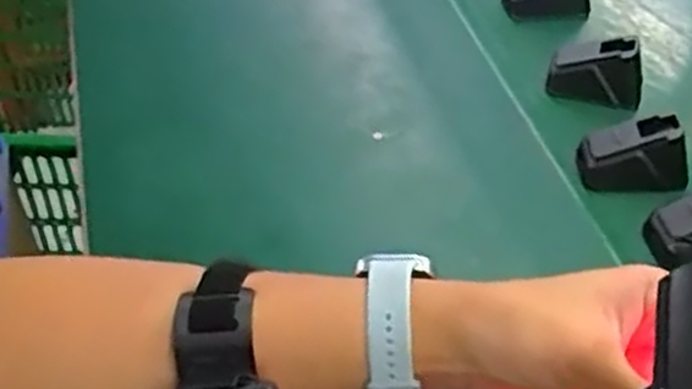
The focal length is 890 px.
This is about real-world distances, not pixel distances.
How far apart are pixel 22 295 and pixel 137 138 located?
0.705 ft

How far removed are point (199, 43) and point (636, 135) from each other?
1.154 feet

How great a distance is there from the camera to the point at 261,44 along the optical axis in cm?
70.7

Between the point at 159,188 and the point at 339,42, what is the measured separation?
0.643ft

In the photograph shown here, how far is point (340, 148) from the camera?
598 millimetres

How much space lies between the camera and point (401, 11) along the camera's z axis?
0.720m

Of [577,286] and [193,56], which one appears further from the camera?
[193,56]

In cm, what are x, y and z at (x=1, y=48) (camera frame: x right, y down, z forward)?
(-57.9, -24.7, 154.3)

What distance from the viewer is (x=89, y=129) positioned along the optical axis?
643 millimetres

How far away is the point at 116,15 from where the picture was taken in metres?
0.745

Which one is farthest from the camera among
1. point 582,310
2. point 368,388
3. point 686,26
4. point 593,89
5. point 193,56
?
point 686,26

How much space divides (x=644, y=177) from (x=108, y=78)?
1.320 feet

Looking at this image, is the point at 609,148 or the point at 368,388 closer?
the point at 368,388

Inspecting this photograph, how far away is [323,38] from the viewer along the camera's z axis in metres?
0.708

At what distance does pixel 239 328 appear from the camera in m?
0.406

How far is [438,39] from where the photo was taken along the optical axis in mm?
691

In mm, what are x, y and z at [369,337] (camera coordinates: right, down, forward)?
(11, 66, 412)

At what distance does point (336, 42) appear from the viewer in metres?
0.702

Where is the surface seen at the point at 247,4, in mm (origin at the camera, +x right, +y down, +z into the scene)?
(-82, -159, 749)

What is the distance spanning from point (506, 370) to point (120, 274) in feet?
0.627

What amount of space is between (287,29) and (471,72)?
15.6 cm

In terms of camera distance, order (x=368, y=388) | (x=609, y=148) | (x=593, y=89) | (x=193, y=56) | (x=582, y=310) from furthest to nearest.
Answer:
1. (x=193, y=56)
2. (x=593, y=89)
3. (x=609, y=148)
4. (x=368, y=388)
5. (x=582, y=310)

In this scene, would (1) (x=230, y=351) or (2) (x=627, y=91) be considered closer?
(1) (x=230, y=351)
